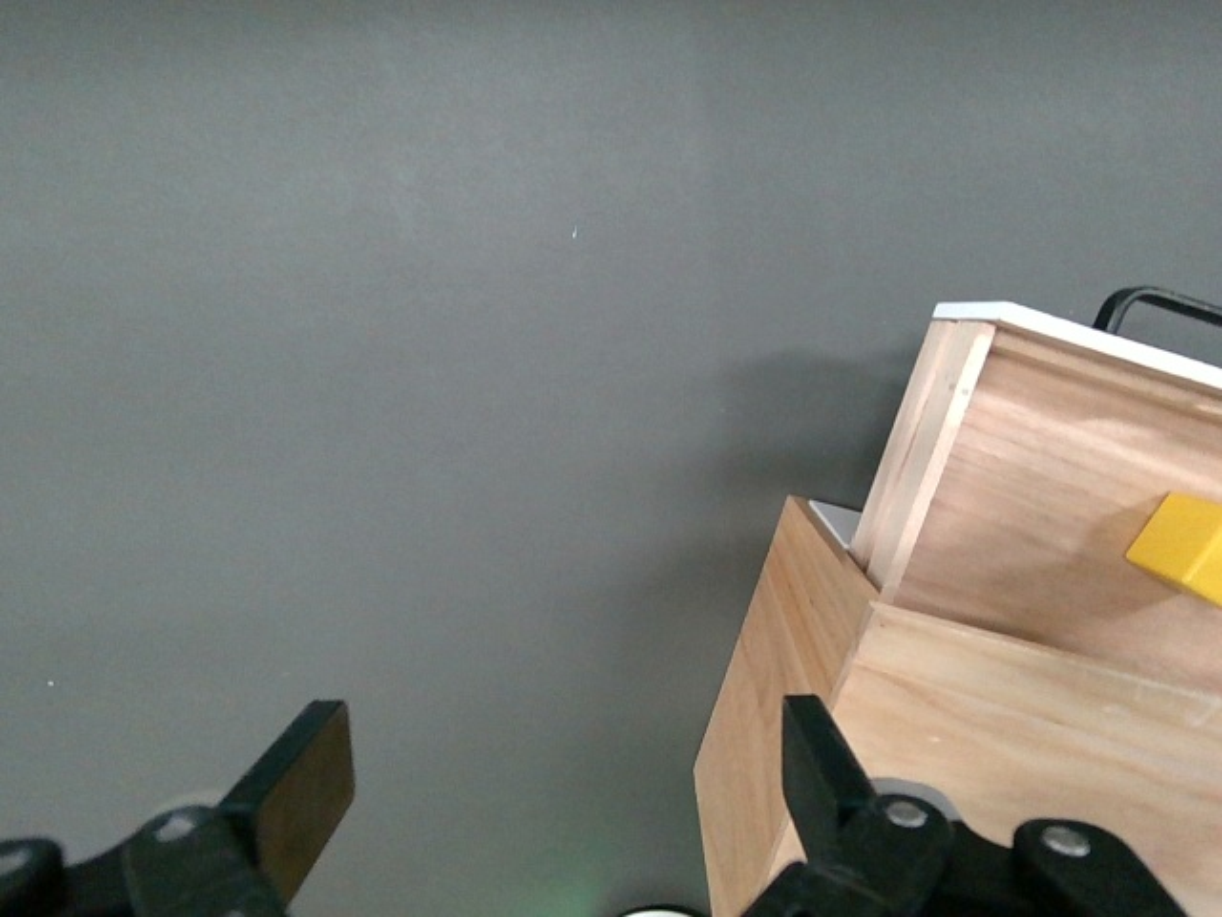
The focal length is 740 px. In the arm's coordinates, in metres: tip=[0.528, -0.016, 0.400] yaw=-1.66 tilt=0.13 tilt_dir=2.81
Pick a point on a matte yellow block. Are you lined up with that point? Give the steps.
Matte yellow block: pixel (1177, 545)
Where the gripper would land: (620, 432)
Error right in the picture ≈ 0.314 m
Error up in the picture ≈ -0.040 m
Picture right, in the arm's axes = (cos(yaw), sin(yaw)) = (cos(-1.66), sin(-1.66)) = (-0.089, -0.996)
Picture up, in the arm's axes = (-sin(yaw), cos(yaw)) = (0.996, -0.089)
Move = error right × picture right + error up × picture up = 0.314 × (-0.089, -0.996) + (-0.040) × (0.996, -0.089) = (-0.068, -0.309) m
New position = tip + move = (0.528, -0.016) + (-0.068, -0.309) = (0.460, -0.325) m
Length of the move = √((-0.068)² + (-0.309)²) = 0.316 m
Lined up (within 0.02 m)? 0.316 ≥ 0.02, so no
